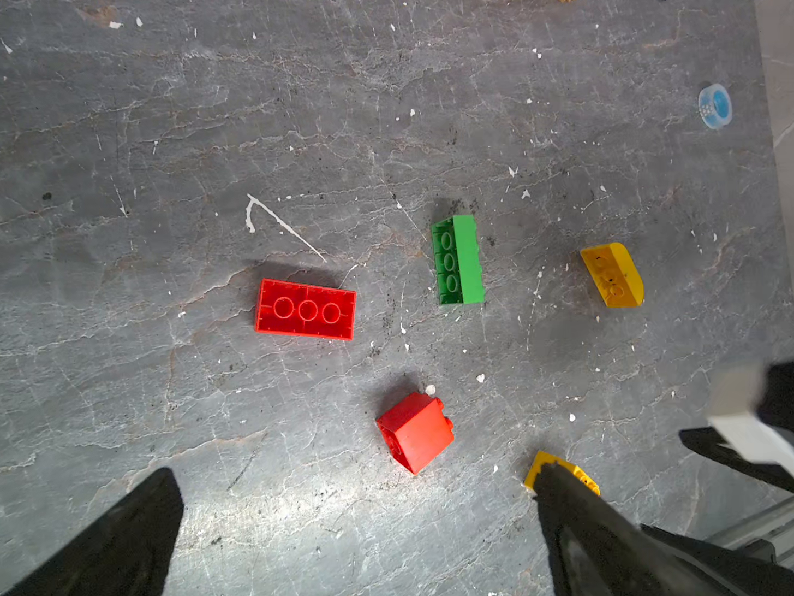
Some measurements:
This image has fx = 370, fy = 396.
How far from the green brick at [457, 267] is the lego at [297, 308]? Roughly is fine.
Answer: Approximately 0.13 metres.
Determine the length of the green brick. Roughly is fine.
Answer: Approximately 0.06 metres.
I'm wondering whether the green brick is less wide than 0.016 metres. Return a boolean.
Answer: False
Find the distance between the lego at [297, 308] and the camera. Roughly is fine.
Answer: Approximately 0.24 metres.
If you measured the lego at [297, 308] with a tape, what would you get along its longest side? Roughly is fine.
Answer: Approximately 0.06 metres.
camera to the green brick distance pls
Roughly is fine.
Answer: Approximately 0.28 metres.
